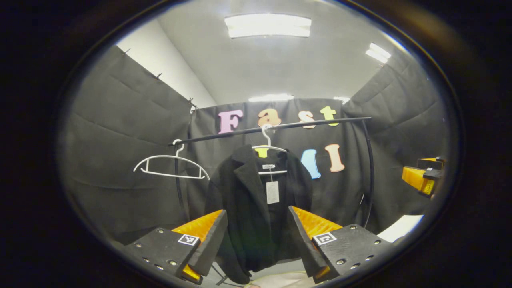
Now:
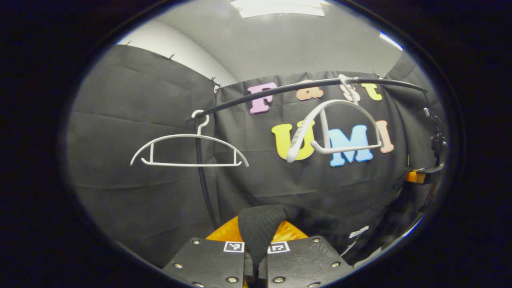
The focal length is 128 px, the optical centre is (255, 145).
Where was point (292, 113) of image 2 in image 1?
[252, 138]
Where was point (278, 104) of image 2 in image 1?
[242, 130]
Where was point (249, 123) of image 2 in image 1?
[217, 144]
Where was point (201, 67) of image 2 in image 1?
[182, 86]
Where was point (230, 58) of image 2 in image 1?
[210, 77]
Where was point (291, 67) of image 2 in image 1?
[264, 90]
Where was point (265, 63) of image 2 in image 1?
[241, 85]
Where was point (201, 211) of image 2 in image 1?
[175, 214]
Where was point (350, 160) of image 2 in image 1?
hidden
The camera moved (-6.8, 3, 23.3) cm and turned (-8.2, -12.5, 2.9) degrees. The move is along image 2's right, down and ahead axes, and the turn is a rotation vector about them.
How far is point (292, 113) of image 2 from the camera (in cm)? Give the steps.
Match in image 1: (252, 138)
Lens distortion: too large to triangulate
Estimated depth ≈ 95.2 cm
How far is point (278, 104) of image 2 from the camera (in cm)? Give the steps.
Match in image 1: (242, 130)
Lens distortion: too large to triangulate
Estimated depth ≈ 102.3 cm
